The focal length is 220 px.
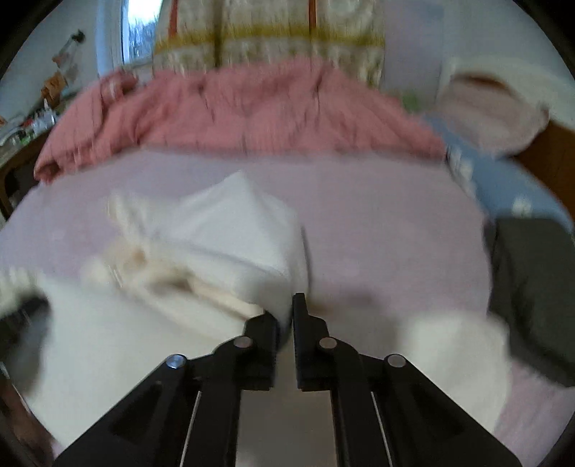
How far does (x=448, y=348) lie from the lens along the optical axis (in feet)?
0.526

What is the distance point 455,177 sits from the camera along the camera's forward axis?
417 millimetres

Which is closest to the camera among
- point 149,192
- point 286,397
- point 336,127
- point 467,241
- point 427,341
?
point 286,397

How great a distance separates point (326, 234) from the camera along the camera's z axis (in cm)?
27.3

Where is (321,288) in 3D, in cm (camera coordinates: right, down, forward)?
(3.5, 4.6, 21.6)

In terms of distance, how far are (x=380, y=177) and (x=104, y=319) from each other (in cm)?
46.5

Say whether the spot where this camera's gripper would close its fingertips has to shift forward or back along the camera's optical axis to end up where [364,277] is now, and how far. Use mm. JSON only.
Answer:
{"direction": "forward", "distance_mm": 97}

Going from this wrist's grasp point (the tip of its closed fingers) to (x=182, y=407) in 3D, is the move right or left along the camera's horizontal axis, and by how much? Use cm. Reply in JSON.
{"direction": "left", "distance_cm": 3.3}

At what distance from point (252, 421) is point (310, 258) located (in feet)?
0.580

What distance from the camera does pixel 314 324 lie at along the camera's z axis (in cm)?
9.1

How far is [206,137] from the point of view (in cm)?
42.8

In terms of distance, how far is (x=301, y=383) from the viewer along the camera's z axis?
0.212 feet

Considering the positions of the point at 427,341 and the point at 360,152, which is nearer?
the point at 427,341

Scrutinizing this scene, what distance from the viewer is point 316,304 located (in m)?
0.204

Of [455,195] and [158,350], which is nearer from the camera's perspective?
[158,350]

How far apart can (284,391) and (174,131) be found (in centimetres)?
56.7

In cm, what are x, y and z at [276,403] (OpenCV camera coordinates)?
(-0.8, 12.5, 13.8)

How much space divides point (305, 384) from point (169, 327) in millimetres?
138

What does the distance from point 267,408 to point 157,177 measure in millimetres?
430

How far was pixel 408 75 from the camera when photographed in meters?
0.815

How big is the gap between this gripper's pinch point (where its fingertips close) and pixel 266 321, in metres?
0.038

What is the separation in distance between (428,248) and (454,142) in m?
0.442

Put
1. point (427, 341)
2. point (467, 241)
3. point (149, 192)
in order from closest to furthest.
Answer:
1. point (427, 341)
2. point (467, 241)
3. point (149, 192)

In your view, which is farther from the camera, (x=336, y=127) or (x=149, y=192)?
(x=336, y=127)

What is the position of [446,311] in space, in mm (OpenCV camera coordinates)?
(179, 77, 191)

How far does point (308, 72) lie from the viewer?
1.721 ft

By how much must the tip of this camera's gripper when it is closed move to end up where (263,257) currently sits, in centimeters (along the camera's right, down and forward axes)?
(-1.5, -2.7, 0.5)
